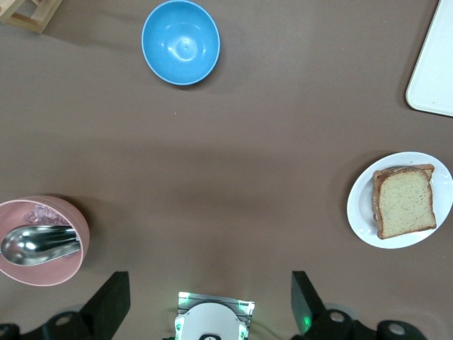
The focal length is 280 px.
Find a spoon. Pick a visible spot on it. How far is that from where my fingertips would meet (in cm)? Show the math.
Where the fingertips would meet: pixel (211, 276), depth ≈ 16.4 cm
Spoon: pixel (32, 244), depth ≈ 57.6 cm
Ahead = object depth - fingertip depth = 57.6 - 16.4 = 41.2 cm
Right of the fingertips ≈ -40.6 cm
Down from the fingertips ≈ 9.0 cm
Distance = sqrt(ahead^2 + right^2 + down^2) = sqrt(41.2^2 + (-40.6)^2 + 9.0^2) = 58.5 cm
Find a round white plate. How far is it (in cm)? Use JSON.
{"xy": [364, 226], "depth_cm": 61.5}
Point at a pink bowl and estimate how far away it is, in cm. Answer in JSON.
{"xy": [51, 273], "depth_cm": 59.3}
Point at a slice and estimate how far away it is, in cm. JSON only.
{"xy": [401, 188], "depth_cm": 54.0}
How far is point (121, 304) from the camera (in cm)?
14.0
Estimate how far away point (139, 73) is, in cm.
53.5
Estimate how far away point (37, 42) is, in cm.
51.8
